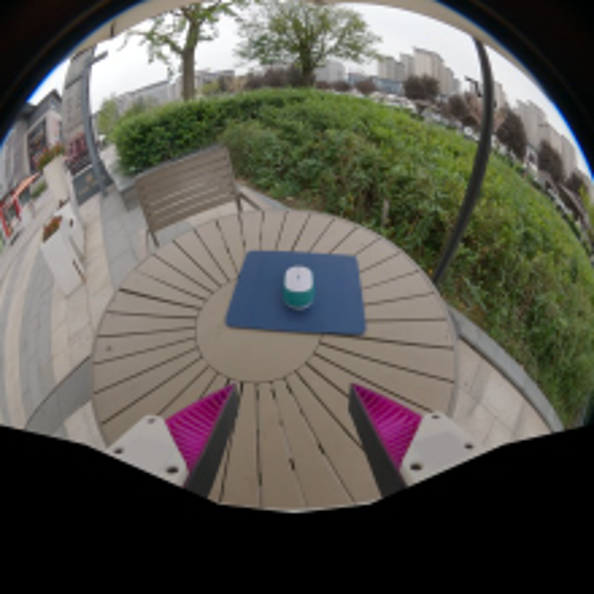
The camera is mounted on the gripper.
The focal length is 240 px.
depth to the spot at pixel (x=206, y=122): 2.405 m
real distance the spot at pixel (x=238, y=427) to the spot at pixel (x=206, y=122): 3.545 m
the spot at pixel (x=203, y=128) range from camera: 2.441 m
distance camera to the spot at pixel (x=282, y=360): 0.379 m
